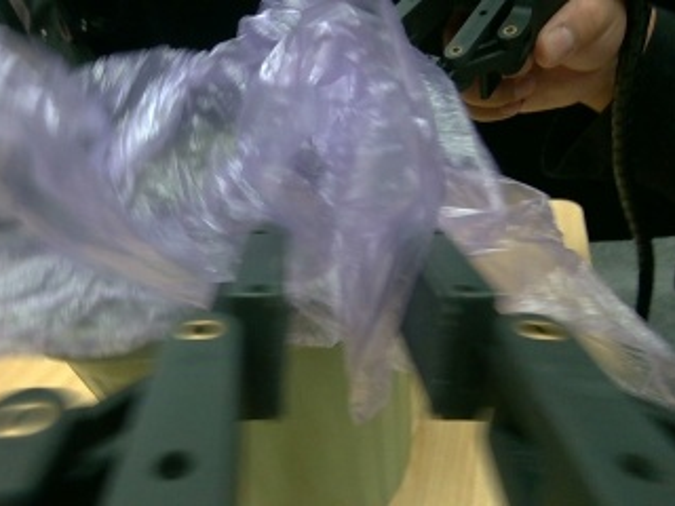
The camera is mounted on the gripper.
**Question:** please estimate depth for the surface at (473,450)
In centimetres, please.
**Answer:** 30.1 centimetres

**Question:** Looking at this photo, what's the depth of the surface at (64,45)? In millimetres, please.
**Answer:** 1269 millimetres

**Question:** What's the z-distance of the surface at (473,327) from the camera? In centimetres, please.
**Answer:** 7.8 centimetres

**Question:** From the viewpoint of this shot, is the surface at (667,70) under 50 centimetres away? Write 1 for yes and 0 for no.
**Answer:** 1

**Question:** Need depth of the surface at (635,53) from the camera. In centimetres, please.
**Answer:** 26.8 centimetres

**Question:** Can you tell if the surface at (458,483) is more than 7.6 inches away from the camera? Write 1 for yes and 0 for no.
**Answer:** 1

